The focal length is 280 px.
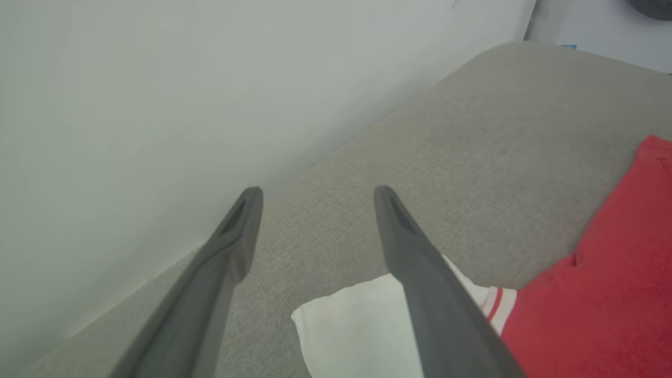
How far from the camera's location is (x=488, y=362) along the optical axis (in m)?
0.053

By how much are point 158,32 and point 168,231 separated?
29.3 centimetres

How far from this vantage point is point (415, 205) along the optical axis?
292mm

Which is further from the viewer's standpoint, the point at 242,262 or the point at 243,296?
the point at 243,296

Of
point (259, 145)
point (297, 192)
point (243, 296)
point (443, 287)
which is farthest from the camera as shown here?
point (259, 145)

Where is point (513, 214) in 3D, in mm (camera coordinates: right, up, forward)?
(167, -24, 269)

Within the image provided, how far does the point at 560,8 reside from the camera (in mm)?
881

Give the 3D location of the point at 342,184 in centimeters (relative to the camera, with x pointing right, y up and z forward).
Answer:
(0.7, 0.5, 32.9)

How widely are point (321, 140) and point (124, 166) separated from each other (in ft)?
1.077

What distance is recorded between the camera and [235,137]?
43.5cm

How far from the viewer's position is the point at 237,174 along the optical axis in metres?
0.475

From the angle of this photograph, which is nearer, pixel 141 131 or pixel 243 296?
pixel 243 296

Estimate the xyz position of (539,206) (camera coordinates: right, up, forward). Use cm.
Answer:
(19.4, -1.7, 27.1)

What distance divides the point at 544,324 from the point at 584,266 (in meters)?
0.062

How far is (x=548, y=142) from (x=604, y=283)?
173 mm

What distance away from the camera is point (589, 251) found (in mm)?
230

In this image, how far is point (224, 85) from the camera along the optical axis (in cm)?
38.2

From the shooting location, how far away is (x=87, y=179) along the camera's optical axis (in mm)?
334

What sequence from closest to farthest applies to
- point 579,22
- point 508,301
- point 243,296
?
point 508,301 → point 243,296 → point 579,22

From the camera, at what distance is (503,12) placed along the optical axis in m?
0.782

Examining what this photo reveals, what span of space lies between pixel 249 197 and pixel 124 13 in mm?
319

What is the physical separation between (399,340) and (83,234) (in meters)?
0.419
